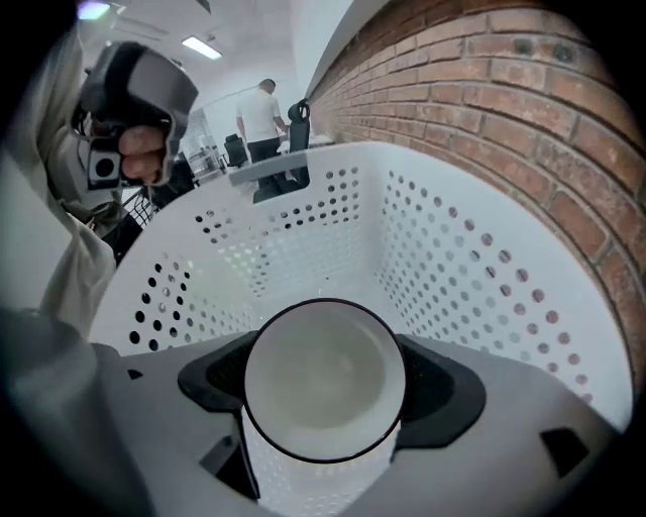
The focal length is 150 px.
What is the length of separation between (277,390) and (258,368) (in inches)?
0.67

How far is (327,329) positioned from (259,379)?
50 mm

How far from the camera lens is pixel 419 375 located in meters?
0.063

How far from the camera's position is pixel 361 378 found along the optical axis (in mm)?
77

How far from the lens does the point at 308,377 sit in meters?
0.080

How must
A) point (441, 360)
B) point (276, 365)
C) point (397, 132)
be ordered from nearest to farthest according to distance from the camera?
point (441, 360) < point (276, 365) < point (397, 132)

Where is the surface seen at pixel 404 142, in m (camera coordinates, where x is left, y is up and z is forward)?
(-0.306, 0.447, 0.455)

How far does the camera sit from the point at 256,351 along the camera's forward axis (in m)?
0.076

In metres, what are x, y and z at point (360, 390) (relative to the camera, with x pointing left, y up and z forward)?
(-0.022, -0.078, 0.074)

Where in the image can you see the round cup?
(320, 374)

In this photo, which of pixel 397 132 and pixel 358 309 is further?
pixel 397 132

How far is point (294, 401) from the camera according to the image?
71 mm

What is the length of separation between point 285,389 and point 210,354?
0.047m

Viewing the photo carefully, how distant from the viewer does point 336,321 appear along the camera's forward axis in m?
0.089

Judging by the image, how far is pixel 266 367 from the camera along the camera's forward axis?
7.5 centimetres

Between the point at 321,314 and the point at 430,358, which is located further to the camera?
the point at 321,314

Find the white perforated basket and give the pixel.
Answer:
[453, 263]

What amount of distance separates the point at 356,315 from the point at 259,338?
5.9 centimetres

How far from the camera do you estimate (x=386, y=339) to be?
79 mm
